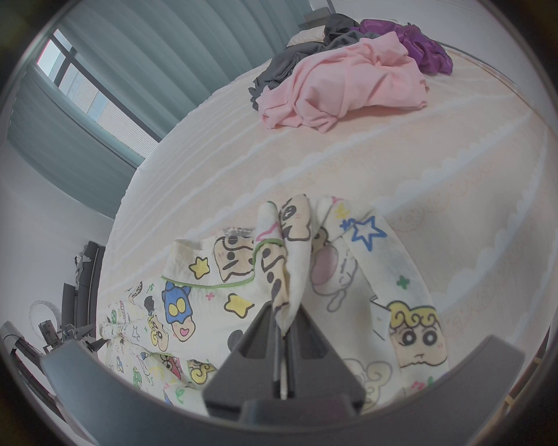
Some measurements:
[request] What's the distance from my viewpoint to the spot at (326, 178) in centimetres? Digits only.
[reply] 12.8
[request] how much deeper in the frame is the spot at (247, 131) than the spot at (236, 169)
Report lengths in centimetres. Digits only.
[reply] 3.9
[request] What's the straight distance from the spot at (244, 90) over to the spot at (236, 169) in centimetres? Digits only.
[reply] 45.8
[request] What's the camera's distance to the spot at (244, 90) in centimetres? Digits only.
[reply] 41.4
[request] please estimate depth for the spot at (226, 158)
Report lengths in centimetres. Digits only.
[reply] 21.9
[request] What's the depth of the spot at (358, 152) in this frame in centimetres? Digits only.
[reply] 12.5
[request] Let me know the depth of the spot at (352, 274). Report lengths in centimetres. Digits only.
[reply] 9.0
